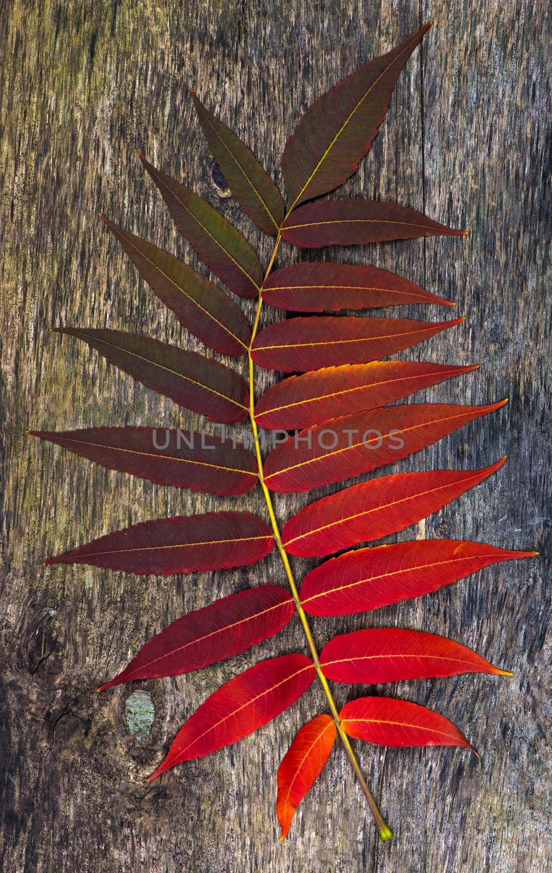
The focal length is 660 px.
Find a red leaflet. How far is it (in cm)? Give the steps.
Location: (362, 443)
Edges: (266, 473), (505, 400)
Span in the image = sqrt((505 - 266)**2 + (473 - 400)**2) = 250 px
Real span ~ 9.2 cm
Depth = focal length * real span / span in the image = 660 * 9.2 / 250 = 24.3 cm
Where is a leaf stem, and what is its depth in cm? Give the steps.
Location: (291, 581)
Edges: (278, 237), (383, 839)
Span in the image = sqrt((383 - 278)**2 + (839 - 237)**2) = 611 px
Real span ~ 23.0 cm
Depth = focal length * real span / span in the image = 660 * 23.0 / 611 = 24.8 cm
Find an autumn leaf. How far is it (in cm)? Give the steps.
Location: (303, 456)
Edges: (285, 836), (309, 108)
Span in the image = sqrt((309 - 285)**2 + (836 - 108)**2) = 728 px
Real span ~ 27.3 cm
Depth = focal length * real span / span in the image = 660 * 27.3 / 728 = 24.8 cm
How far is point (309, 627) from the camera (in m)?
0.262
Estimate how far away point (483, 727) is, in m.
0.260
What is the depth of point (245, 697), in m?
0.240
